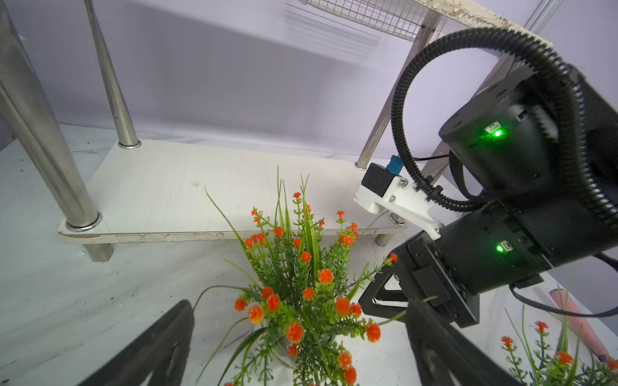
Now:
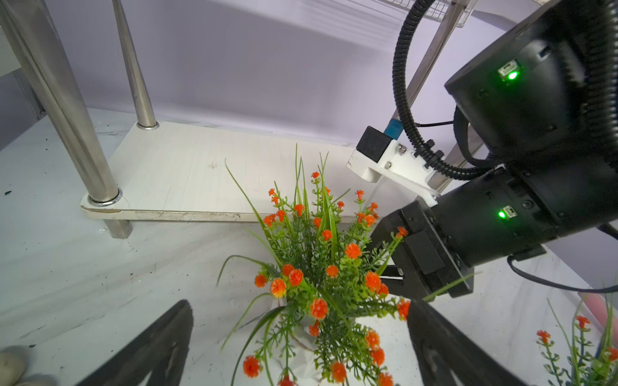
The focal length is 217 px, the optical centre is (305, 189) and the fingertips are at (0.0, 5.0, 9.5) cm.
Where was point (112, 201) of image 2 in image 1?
[91, 225]
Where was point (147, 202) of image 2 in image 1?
[128, 225]
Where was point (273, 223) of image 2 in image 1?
[254, 245]
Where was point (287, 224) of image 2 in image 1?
[267, 246]
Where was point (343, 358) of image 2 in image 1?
[319, 378]
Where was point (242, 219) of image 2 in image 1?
[226, 237]
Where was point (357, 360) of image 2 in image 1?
[334, 378]
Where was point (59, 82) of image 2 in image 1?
[35, 114]
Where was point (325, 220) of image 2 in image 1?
[306, 240]
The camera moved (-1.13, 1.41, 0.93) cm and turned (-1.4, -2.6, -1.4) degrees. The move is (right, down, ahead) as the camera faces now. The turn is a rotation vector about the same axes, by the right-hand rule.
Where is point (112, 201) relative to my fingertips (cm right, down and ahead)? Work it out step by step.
In image 1: (91, 225)
Lens distortion: small, but non-square pixels can throw off triangulation
Depth ≈ 24.7 cm
Right of the camera ≈ -22.0 cm
Down from the camera ≈ 1.2 cm
Offset = (right, down, depth) - fingertips = (-22.0, 1.2, 24.7) - (0.0, 5.0, 9.5) = (-22.0, -3.8, 15.2) cm
Is that point where the fingertips would close? no
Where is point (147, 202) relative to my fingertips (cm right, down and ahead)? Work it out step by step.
In image 1: (128, 225)
Lens distortion: small, but non-square pixels can throw off triangulation
Depth ≈ 25.8 cm
Right of the camera = (x - centre x) × depth / focal length = (147 - 305) × 25.8 / 217 = -18.8 cm
Down from the camera = (y - centre y) × depth / focal length = (202 - 189) × 25.8 / 217 = 1.5 cm
Offset = (right, down, depth) - fingertips = (-18.8, 1.5, 25.8) - (0.0, 5.0, 9.5) = (-18.8, -3.5, 16.3) cm
Is that point where the fingertips would close? no
